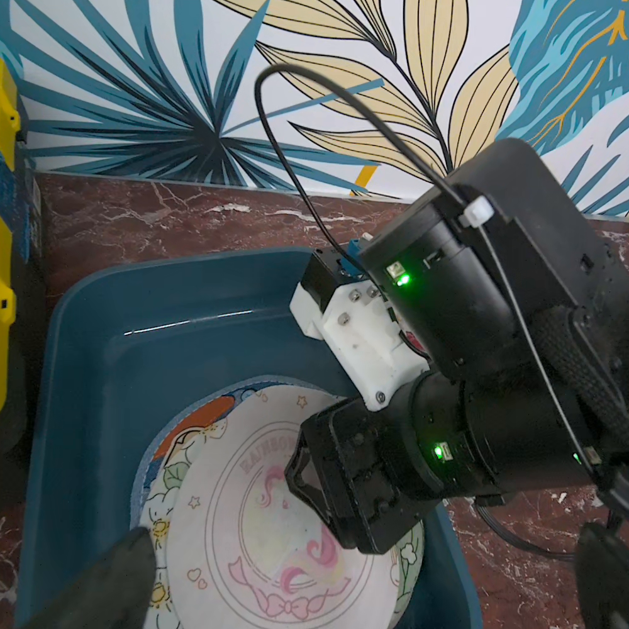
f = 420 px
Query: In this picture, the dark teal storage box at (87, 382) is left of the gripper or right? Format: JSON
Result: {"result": "left"}
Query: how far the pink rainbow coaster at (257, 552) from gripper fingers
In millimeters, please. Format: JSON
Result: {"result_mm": 248}
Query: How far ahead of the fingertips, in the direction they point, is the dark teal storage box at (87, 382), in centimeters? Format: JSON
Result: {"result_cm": 22.5}
